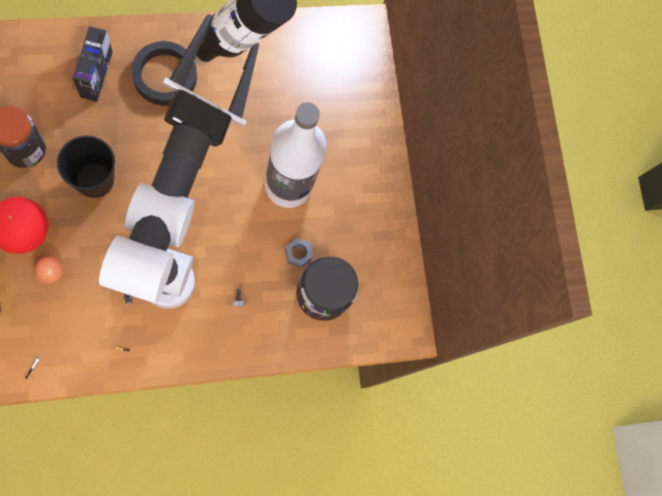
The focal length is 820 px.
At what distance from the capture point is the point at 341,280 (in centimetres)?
118.5

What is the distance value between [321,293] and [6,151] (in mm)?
500

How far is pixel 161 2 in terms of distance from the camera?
2136 mm

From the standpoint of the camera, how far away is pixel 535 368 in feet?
6.717

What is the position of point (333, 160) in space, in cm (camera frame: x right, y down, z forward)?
(0.4, -14.2, 132.8)

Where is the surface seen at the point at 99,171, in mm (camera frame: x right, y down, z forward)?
(-360, -120, 1269)

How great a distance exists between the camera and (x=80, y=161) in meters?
1.247

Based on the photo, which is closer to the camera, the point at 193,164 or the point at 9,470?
the point at 193,164

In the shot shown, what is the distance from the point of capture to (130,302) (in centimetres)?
121.7

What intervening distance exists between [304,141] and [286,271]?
0.275m

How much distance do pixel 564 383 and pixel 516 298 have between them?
3.991 feet

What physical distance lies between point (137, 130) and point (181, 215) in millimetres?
408

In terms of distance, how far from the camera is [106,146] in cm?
119.8

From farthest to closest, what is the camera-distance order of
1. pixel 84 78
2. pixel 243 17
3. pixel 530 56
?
pixel 84 78
pixel 243 17
pixel 530 56

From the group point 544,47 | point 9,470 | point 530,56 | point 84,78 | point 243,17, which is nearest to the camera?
point 530,56

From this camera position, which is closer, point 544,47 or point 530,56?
point 530,56

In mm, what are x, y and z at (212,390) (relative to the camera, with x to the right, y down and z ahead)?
(-281, 337, 1932)

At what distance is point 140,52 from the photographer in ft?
4.266

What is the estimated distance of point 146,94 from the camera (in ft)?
4.219

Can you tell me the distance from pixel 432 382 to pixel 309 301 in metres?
0.904

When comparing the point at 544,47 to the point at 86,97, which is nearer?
the point at 86,97

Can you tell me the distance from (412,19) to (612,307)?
1.168 metres

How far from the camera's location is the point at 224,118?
100.5 cm
